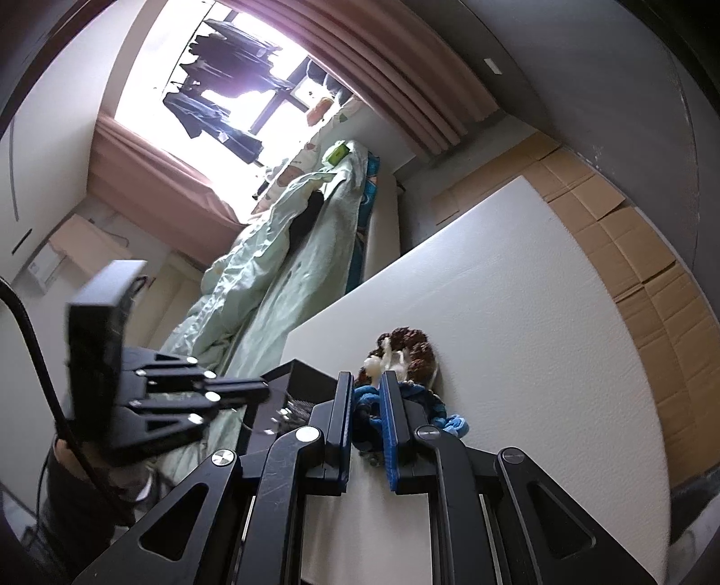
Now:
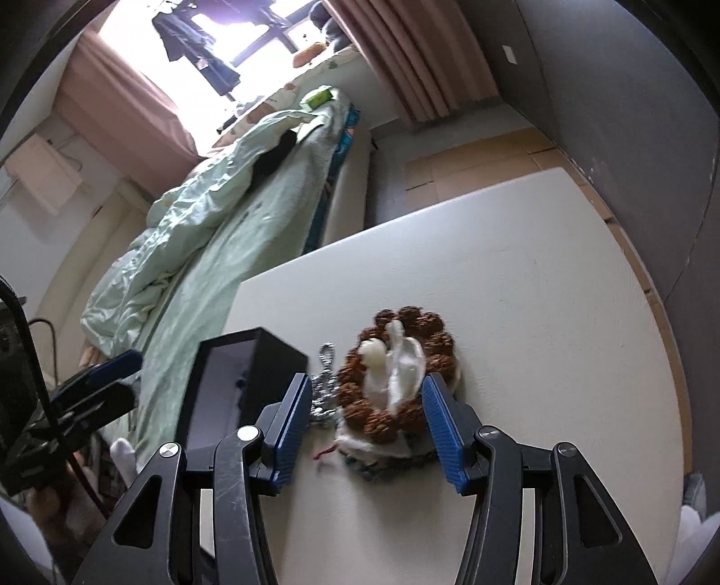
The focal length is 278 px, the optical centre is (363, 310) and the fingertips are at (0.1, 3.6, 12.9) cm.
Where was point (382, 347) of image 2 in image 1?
[378, 361]
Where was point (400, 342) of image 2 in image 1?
[389, 355]
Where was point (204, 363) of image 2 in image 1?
[258, 401]
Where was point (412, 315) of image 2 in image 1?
[401, 333]
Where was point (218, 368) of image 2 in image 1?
[268, 401]
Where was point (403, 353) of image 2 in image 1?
[392, 364]
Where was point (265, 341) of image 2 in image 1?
[298, 371]
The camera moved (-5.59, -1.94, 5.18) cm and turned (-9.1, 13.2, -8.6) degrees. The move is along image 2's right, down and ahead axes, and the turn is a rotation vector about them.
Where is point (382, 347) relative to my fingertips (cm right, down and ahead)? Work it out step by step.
In image 1: (378, 361)
Lens distortion: small
Without the rotation = (378, 361) rotated by (9.1, -13.2, 8.6) degrees = (309, 314)
Shift in x = 309 - 382 = -73 px
Pixels from centre = 309 - 363 = -54 px
Depth = (focal length · move right - pixels from centre · move ahead) / shift = (278 · (-5.59) - (-54) · 5.18) / (-73) = (-1554.02 - (-279.72)) / (-73) = -1274.3 / (-73) = 17.5 cm
Right of the camera = (x - centre x) · depth / focal length = (382 - 363) · 17.5 / 278 = 1.2 cm
Down from the camera = (y - centre y) · depth / focal length = (347 - 310) · 17.5 / 278 = 2.3 cm
Offset = (right, down, depth) - fingertips = (1.2, 2.3, 17.5) - (0.1, 3.6, 12.9) = (1.1, -1.3, 4.6) cm
Is that point where the fingertips would close? no
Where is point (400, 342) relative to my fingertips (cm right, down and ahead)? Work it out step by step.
In image 1: (389, 355)
Lens distortion: small
Without the rotation = (389, 355) rotated by (9.1, -13.2, 8.6) degrees = (321, 309)
Shift in x = 321 - 400 = -79 px
Pixels from centre = 321 - 363 = -42 px
Depth = (focal length · move right - pixels from centre · move ahead) / shift = (278 · (-5.59) - (-42) · 5.18) / (-79) = (-1554.02 - (-217.56)) / (-79) = -1336.46 / (-79) = 16.9 cm
Right of the camera = (x - centre x) · depth / focal length = (400 - 363) · 16.9 / 278 = 2.2 cm
Down from the camera = (y - centre y) · depth / focal length = (342 - 310) · 16.9 / 278 = 1.9 cm
Offset = (right, down, depth) - fingertips = (2.2, 1.9, 16.9) - (0.1, 3.6, 12.9) = (2.1, -1.7, 4.0) cm
Is that point where the fingertips would close? no
